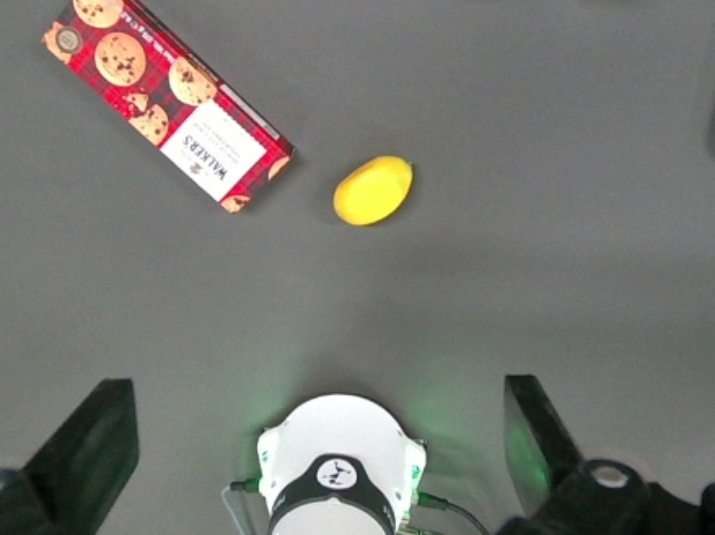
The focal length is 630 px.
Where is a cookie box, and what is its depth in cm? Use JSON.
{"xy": [105, 36], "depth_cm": 52.3}
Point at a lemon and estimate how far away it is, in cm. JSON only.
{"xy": [377, 187], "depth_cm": 55.6}
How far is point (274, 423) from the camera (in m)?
0.694
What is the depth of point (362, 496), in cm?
51.0
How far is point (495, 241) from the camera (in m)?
0.623
